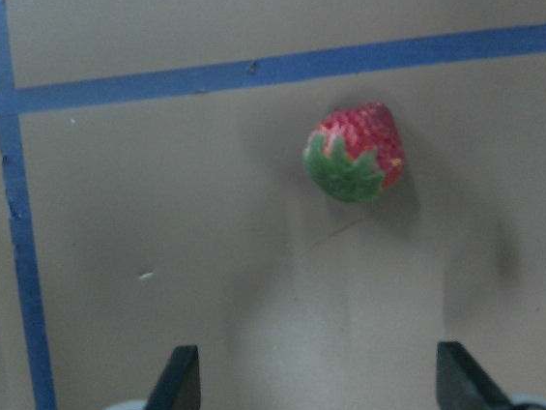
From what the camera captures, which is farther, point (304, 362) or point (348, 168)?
point (304, 362)

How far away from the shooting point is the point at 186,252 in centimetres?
17.6

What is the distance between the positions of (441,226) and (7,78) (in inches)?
6.95

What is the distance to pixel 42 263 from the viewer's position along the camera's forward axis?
0.184 metres

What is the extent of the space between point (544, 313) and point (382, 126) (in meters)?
0.094

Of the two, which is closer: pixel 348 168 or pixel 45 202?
pixel 348 168

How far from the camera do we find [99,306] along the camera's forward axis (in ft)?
0.601

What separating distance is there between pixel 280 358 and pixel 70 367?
88 mm

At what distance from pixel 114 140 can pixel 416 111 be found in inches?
4.52

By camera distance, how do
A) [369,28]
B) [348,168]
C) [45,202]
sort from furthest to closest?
1. [45,202]
2. [369,28]
3. [348,168]

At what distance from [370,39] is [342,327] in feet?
0.353

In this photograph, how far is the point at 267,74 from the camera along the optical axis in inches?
6.51

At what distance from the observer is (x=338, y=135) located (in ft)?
0.454

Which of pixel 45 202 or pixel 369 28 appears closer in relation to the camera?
pixel 369 28

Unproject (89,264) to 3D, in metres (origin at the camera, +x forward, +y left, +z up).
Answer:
(0.182, 0.074, -0.024)

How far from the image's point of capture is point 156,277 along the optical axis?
17.9 centimetres

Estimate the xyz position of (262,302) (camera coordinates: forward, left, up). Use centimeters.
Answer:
(17.5, 0.4, -3.8)

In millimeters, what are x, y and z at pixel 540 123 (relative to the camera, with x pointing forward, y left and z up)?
(157, -95, 29)

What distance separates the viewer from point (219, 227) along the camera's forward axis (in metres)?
0.174

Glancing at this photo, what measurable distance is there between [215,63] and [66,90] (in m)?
0.060

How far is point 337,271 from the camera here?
0.170 m

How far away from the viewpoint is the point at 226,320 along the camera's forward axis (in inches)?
6.99

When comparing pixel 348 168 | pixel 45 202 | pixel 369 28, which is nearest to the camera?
pixel 348 168
